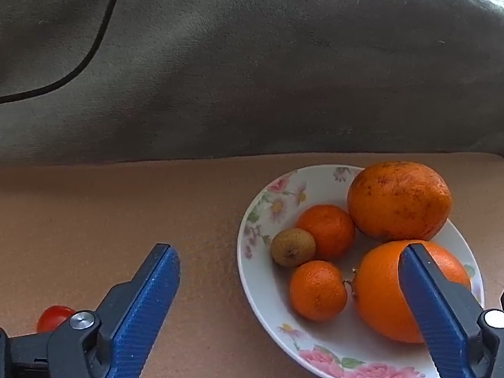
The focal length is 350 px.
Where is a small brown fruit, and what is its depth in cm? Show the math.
Position in the image: (293, 246)
Edges: (271, 257), (313, 237)
Span in pixels = sqrt((313 - 271)^2 + (257 - 237)^2) = 47 px
Actual span ≈ 2.8 cm
Depth = focal length * actual span / span in pixels = 350 * 2.8 / 47 = 20.9 cm
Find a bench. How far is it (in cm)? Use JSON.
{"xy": [38, 221], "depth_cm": 19.5}
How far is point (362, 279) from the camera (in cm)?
19.2
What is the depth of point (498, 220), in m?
0.33
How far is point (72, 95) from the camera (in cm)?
18.7
